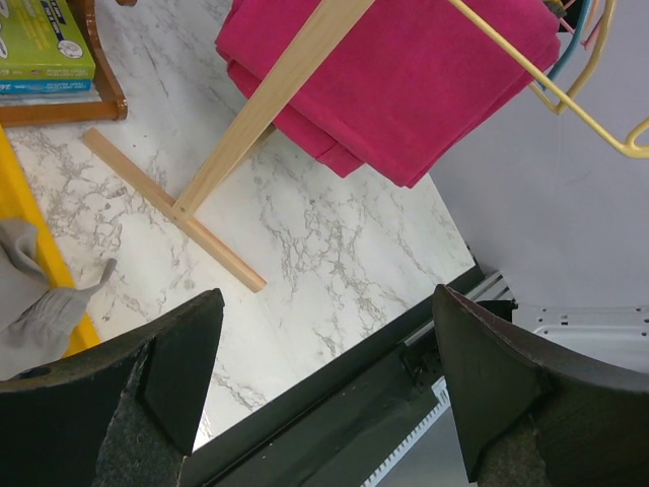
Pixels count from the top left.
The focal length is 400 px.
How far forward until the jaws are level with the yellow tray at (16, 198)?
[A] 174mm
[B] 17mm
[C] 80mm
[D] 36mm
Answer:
A
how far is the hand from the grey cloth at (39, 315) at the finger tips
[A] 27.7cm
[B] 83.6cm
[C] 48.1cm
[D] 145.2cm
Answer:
A
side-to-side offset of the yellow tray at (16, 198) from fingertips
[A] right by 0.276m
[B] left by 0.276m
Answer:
B
